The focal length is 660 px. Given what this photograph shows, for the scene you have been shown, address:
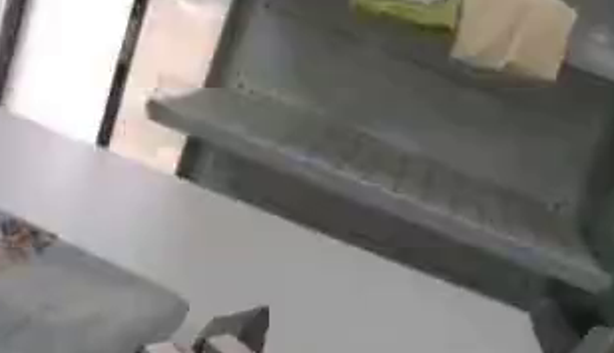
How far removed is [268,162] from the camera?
1225mm

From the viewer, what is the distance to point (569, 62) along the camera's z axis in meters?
1.106

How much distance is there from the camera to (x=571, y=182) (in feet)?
4.819

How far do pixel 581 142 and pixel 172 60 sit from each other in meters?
1.100

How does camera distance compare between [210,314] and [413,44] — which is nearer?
[210,314]

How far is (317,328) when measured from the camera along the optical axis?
47.7 centimetres

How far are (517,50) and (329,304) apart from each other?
0.745 metres

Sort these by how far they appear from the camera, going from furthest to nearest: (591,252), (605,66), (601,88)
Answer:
(601,88)
(591,252)
(605,66)

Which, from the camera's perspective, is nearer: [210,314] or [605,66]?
[210,314]

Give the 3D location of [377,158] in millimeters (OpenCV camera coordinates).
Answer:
(152, -38, 1390)

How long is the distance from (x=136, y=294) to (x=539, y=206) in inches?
48.98

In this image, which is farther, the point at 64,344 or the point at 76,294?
the point at 76,294

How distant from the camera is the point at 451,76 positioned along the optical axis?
1.496m

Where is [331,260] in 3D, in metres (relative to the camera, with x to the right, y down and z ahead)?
(0.024, 0.077, 0.610)

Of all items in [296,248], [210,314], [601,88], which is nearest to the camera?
[210,314]

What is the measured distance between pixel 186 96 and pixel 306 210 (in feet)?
1.352

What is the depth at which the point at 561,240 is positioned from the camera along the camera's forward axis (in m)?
1.271

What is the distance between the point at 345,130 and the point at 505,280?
51.2cm

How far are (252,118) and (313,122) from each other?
0.187 m

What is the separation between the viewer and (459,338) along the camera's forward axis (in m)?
0.539

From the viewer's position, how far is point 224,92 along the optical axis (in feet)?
4.931

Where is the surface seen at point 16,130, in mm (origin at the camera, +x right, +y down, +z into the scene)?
(-277, -44, 674)

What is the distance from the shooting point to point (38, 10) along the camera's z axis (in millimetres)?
1967
